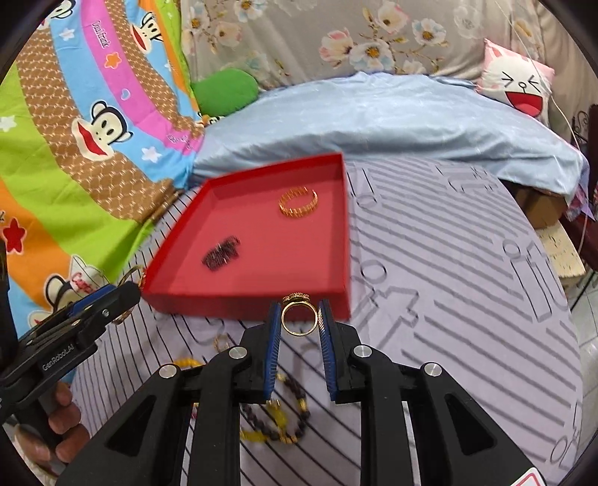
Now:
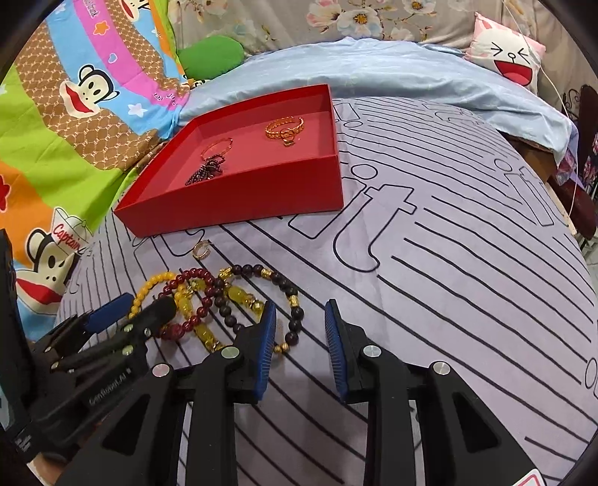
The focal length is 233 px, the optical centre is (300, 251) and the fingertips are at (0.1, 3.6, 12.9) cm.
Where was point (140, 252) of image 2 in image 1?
[164, 330]
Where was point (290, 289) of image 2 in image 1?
[300, 392]
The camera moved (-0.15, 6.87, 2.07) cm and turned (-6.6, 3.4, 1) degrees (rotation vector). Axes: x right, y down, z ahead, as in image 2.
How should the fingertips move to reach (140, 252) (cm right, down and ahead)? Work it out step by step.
Same point in image 1: (164, 330)
Lens distortion: too large to triangulate
Estimated depth ≈ 21.6 cm
Right of the camera ≈ -17.9 cm
Down from the camera ≈ 0.1 cm
From the fingertips = (right, down, depth) − fingertips = (-17.9, 0.1, 21.6) − (0.1, 3.6, 12.9) = (-18.0, -3.5, 8.7) cm
Between the fingers? no
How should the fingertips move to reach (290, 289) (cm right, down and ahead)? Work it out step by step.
Same point in image 1: (300, 392)
Lens distortion: too large to triangulate
Estimated depth ≈ 14.8 cm
Right of the camera = (x − centre x) × depth ÷ focal length = (290 − 300) × 14.8 ÷ 233 = -0.6 cm
Down from the camera = (y − centre y) × depth ÷ focal length = (289 − 251) × 14.8 ÷ 233 = 2.4 cm
From the fingertips = (right, down, depth) − fingertips = (-0.6, 2.4, 14.8) − (0.1, 3.6, 12.9) = (-0.7, -1.2, 1.9) cm
Between the fingers? no
